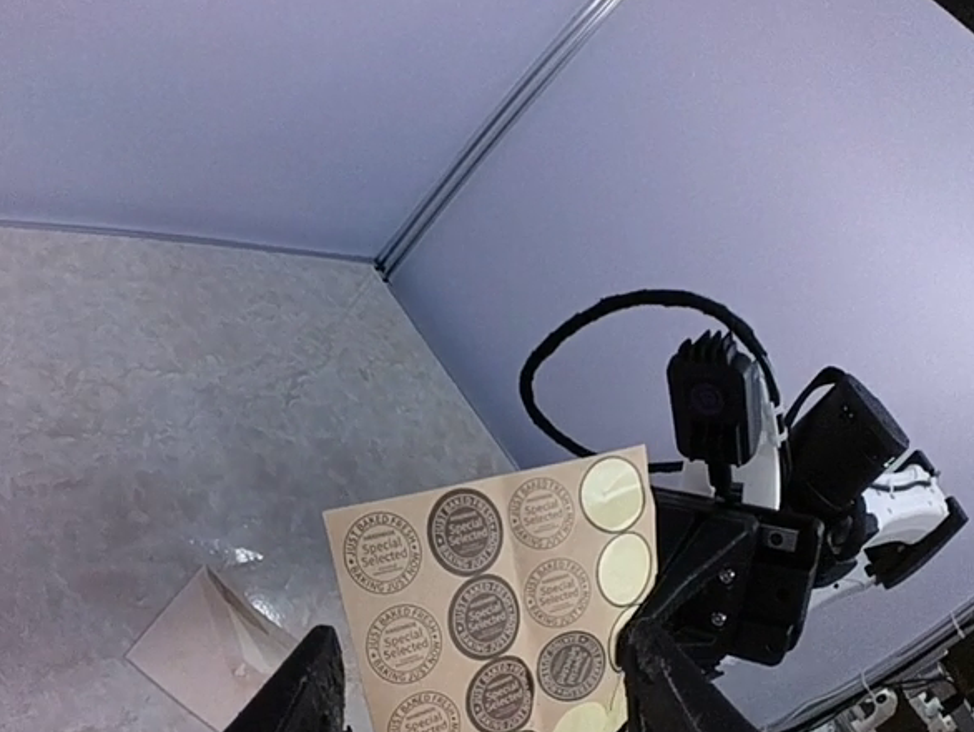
How far does the hand have to reach forward to get level with the round dark sticker @ (462,523) in inches? A rough figure will do. Write numbers in words.
three inches
